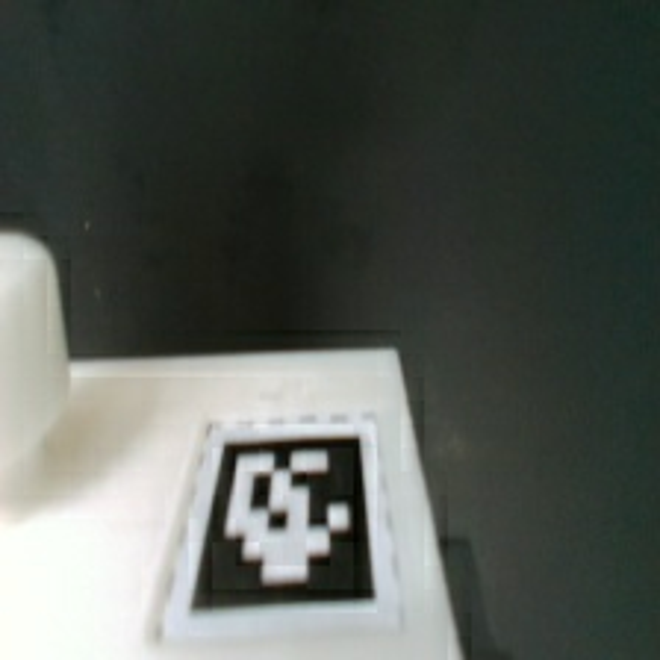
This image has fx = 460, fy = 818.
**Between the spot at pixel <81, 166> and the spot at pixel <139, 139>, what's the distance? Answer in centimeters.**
About 1.7 centimeters.

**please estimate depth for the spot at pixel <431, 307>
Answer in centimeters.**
About 13.7 centimeters.

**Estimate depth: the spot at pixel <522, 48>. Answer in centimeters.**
About 12.3 centimeters.

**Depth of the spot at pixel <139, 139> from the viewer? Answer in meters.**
About 0.126 meters.

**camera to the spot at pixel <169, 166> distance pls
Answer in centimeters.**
About 12.8 centimeters.

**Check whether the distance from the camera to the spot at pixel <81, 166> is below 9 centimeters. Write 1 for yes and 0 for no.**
0

